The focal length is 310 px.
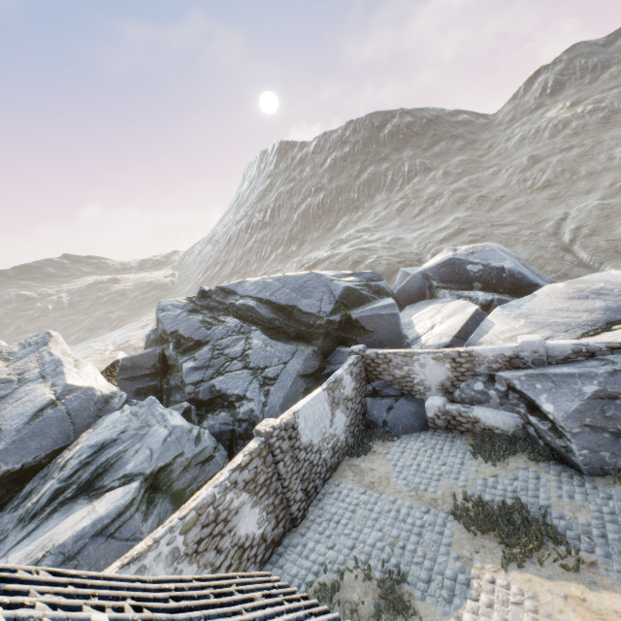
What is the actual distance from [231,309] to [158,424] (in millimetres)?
7770

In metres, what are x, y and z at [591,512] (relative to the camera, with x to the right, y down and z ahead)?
(6.90, 4.97, 7.63)

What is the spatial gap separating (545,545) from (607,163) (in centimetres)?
5744

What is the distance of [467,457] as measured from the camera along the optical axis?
10359mm

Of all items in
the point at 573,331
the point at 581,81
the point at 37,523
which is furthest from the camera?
the point at 581,81

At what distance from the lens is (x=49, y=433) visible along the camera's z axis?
12.1m

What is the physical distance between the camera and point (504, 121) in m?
77.9

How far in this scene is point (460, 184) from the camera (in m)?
59.3

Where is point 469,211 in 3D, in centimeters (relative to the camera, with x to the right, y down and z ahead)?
(2494, -1564, 4881)

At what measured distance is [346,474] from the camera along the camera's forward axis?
10961 mm

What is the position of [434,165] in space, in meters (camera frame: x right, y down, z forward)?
(29.21, -34.25, 73.31)

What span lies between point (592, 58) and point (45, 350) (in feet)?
381

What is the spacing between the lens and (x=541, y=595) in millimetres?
6301

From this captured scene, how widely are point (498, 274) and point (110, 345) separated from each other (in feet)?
289

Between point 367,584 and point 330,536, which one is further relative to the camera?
point 330,536

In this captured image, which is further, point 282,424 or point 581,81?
point 581,81

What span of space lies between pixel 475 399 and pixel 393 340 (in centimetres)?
507

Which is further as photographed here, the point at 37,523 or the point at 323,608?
the point at 37,523

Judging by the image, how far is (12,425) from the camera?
11.9 metres

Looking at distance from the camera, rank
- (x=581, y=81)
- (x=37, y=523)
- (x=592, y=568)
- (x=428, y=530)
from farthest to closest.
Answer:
(x=581, y=81), (x=37, y=523), (x=428, y=530), (x=592, y=568)

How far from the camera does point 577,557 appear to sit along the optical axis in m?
6.79

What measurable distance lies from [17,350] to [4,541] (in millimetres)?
10716

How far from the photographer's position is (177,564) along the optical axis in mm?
6598
